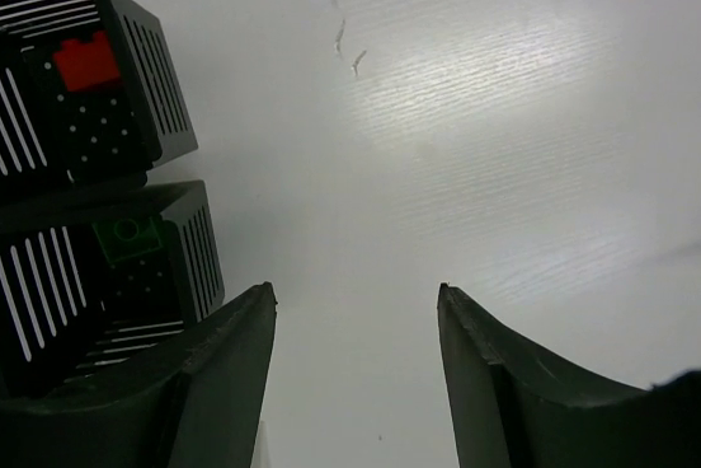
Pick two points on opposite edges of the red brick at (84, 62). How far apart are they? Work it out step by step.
Real span ≈ 2.4 cm
Edge pixels: (78, 39), (92, 86)
Apparent span = √((92 - 78)² + (86 - 39)²) = 49 px
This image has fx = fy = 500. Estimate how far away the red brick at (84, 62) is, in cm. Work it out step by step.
Distance = focal length × real span / apparent span = 500 × 2.4 / 49 = 24.5 cm
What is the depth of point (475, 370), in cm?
9.8
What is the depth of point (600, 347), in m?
0.372
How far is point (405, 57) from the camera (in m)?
0.299
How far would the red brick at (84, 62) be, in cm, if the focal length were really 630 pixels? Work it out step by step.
Distance = focal length × real span / apparent span = 630 × 2.4 / 49 = 30.9 cm
